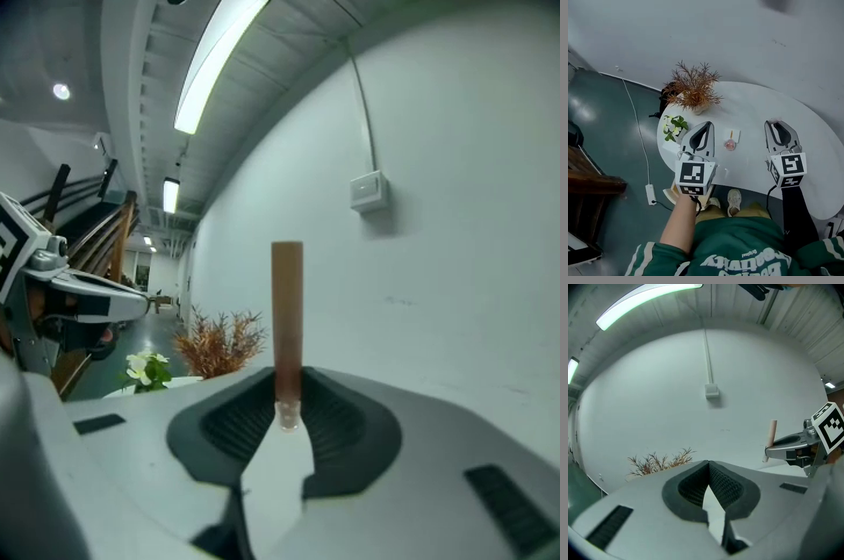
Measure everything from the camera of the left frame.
sensor-to-pixel x=264, y=295 distance: 80.0 centimeters
lens-to-pixel x=149, y=230 distance: 346.9 centimeters
the slim brown makeup tube near x=288, y=312 distance from viewpoint: 9.0 centimeters
